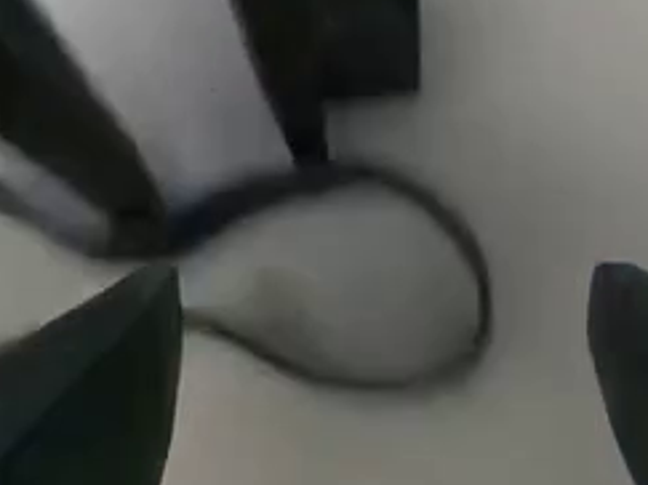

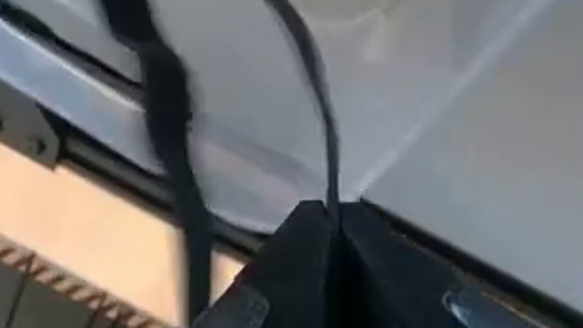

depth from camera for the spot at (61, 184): 0.282 m.
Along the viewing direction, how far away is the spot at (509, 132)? 0.211 m.
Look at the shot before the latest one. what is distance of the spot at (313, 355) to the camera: 0.143 m.
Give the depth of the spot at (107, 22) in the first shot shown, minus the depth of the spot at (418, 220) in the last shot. -0.082 m.
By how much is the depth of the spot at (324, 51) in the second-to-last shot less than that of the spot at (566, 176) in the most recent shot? 0.070 m.
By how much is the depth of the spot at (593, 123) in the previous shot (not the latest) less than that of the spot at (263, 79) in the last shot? 0.065 m.
